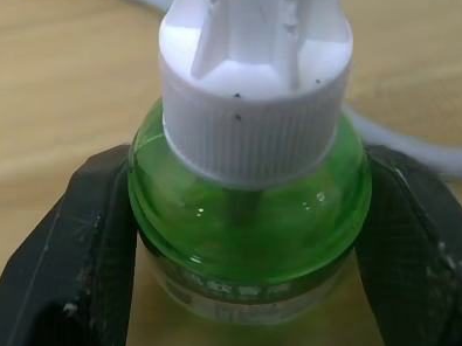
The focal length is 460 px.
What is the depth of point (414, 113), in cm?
12.3
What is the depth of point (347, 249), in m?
0.074
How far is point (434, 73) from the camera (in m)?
0.132
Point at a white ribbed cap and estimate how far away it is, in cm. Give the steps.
Location: (256, 35)
Endpoints: (169, 12), (340, 12)
Span in pixels = 340 - 169 = 171 px
Real span ≈ 2.3 cm
Distance from the camera = focal length * real span / span in pixels = 460 * 2.3 / 171 = 6.2 cm
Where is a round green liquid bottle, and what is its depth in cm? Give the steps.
Location: (252, 257)
Endpoints: (133, 207), (361, 225)
Span in pixels = sqrt((361 - 133)^2 + (225 - 207)^2) = 229 px
Real span ≈ 3.8 cm
Distance from the camera = focal length * real span / span in pixels = 460 * 3.8 / 229 = 7.6 cm
